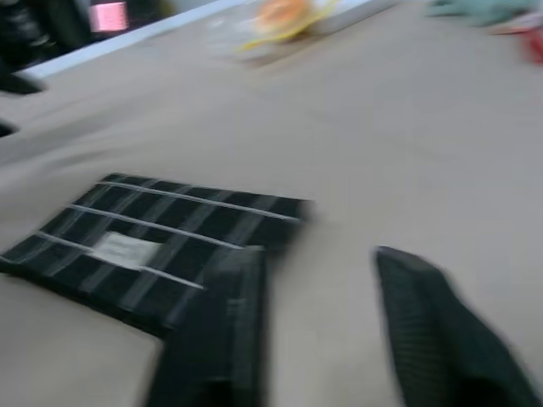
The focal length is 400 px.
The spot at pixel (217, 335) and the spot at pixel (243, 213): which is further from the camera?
spot at pixel (243, 213)
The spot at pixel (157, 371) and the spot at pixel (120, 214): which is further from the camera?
spot at pixel (120, 214)
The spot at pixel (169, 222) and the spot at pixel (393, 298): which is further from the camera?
spot at pixel (169, 222)
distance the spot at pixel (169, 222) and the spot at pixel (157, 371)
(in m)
0.243
